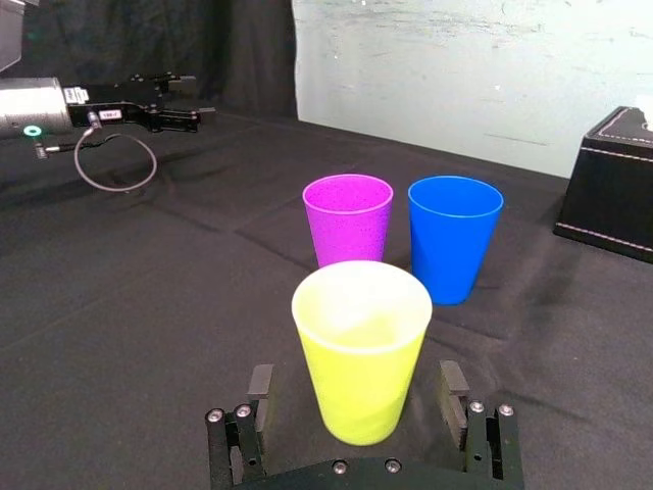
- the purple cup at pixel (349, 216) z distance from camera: 259 mm
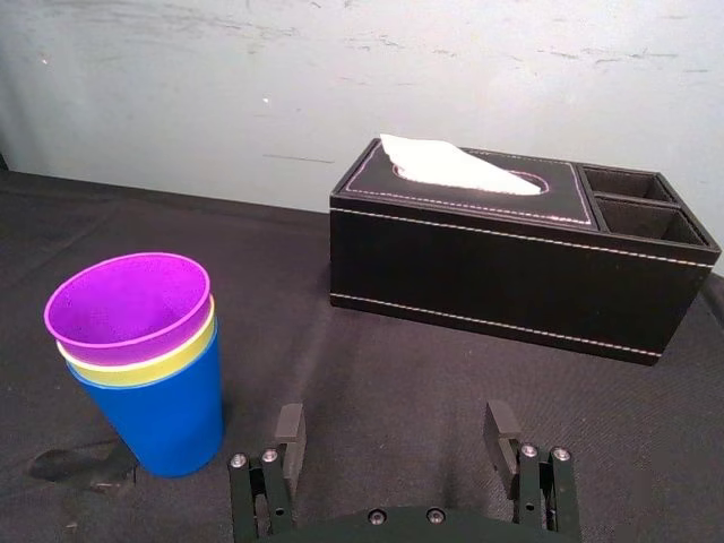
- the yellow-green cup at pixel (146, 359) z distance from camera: 170 mm
